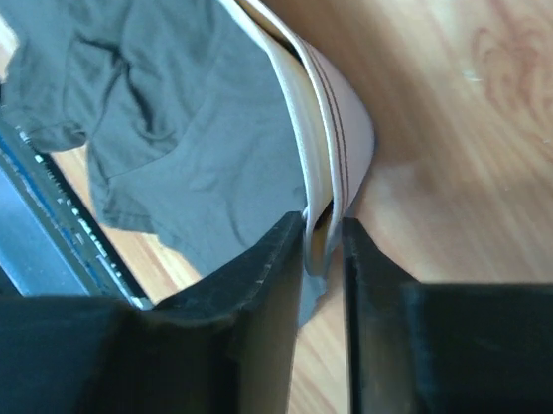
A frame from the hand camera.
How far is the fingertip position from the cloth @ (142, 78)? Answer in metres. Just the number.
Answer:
0.135
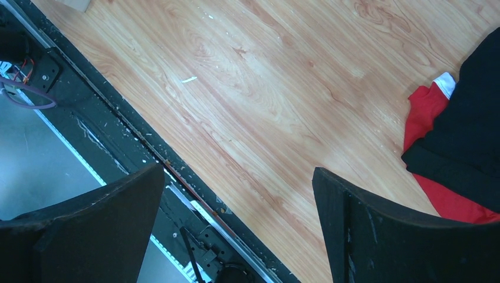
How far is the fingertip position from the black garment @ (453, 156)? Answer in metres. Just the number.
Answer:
0.305
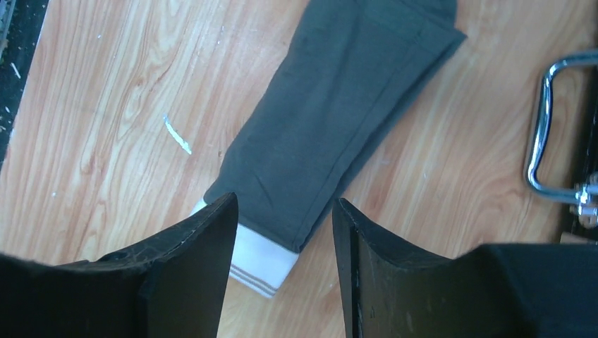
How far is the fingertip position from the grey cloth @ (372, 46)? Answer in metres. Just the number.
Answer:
0.124
